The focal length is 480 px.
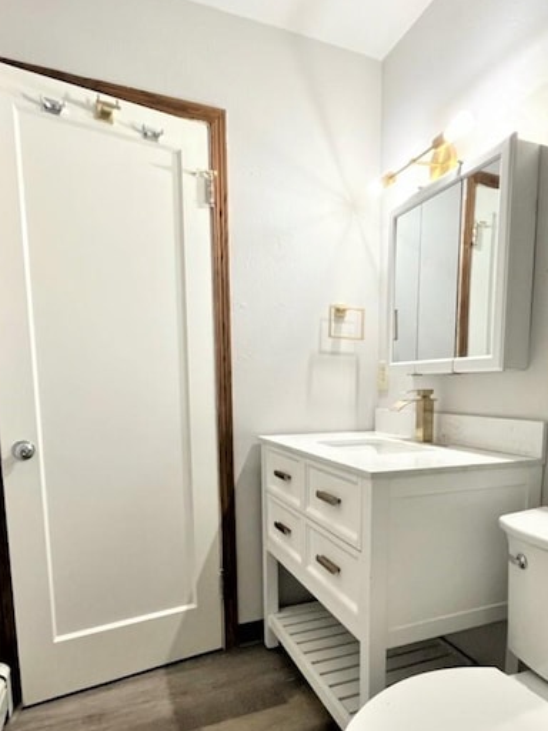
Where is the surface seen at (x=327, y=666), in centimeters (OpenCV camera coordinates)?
(17, 97, 139)

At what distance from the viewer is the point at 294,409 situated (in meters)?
1.99

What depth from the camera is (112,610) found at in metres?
1.66

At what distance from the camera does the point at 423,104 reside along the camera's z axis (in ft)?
6.31

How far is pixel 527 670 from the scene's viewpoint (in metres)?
1.07

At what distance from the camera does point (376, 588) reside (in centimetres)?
106

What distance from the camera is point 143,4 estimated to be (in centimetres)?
192

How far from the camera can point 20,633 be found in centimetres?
154

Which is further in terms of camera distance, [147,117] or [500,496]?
[147,117]

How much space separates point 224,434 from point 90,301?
2.08 feet

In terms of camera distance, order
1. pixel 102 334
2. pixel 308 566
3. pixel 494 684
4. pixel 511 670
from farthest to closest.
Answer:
pixel 102 334 > pixel 308 566 > pixel 511 670 > pixel 494 684

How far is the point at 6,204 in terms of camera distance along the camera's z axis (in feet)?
5.41

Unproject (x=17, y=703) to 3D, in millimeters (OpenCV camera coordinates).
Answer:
(-858, 1139, 1525)

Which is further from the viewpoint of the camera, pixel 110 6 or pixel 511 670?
pixel 110 6

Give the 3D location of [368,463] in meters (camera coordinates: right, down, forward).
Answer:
(0.25, 0.26, 1.22)

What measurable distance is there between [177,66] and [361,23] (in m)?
0.70

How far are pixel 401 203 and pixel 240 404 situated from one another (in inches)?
38.9

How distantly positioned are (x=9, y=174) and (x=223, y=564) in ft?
4.78

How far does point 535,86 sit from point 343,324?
99 cm

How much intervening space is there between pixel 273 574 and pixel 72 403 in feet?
3.18

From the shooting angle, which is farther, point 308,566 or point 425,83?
point 425,83

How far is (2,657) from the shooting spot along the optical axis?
1.55 meters

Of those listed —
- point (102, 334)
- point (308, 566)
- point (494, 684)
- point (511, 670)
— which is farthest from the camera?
point (102, 334)
